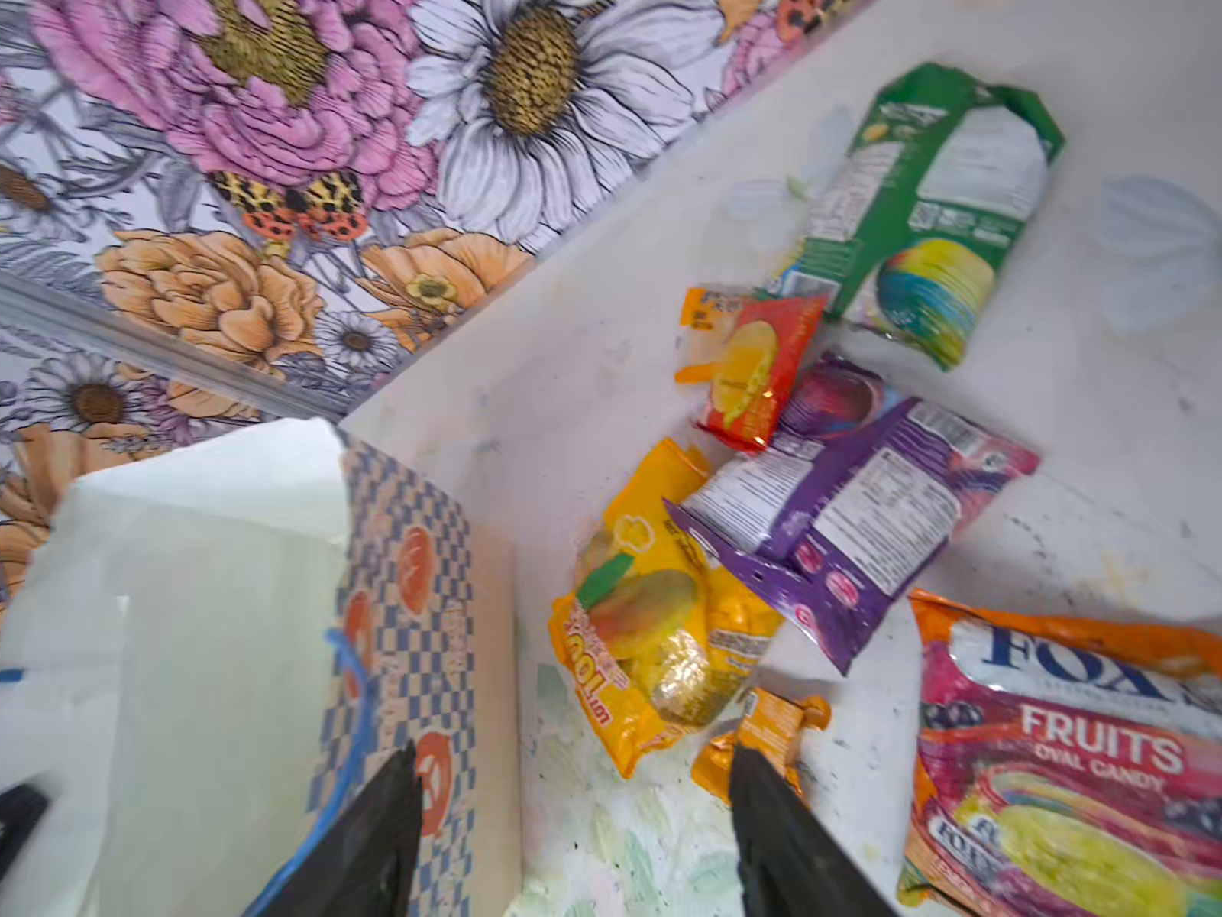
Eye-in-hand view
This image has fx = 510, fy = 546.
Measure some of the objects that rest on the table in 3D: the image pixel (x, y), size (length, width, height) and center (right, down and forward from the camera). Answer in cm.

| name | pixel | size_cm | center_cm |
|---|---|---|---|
| purple candy wrapper | [861, 483] | [13.5, 11.8, 6.1] | [13.3, 2.1, 31.0] |
| green candy wrapper | [909, 241] | [16.1, 11.0, 4.0] | [19.2, -14.4, 34.0] |
| orange candy wrapper | [758, 347] | [12.6, 10.0, 5.4] | [8.4, -6.1, 38.5] |

